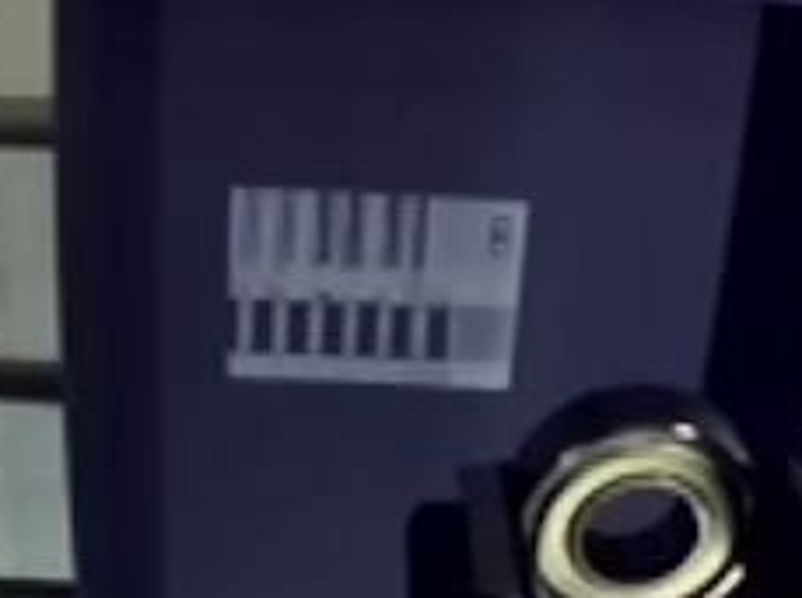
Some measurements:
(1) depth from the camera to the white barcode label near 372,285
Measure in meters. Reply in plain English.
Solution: The white barcode label near 372,285 has a depth from the camera of 0.232 meters.
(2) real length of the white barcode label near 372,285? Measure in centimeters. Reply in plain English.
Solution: The estimated length of the white barcode label near 372,285 is 5.1 centimeters.
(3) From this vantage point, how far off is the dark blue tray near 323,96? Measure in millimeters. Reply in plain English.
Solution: From the viewpoint of this photo, the dark blue tray near 323,96 is 216 millimeters away.
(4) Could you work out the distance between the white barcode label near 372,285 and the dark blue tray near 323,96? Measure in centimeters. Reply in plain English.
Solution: Taking depth into account, the white barcode label near 372,285 and the dark blue tray near 323,96 are 3.5 centimeters apart.
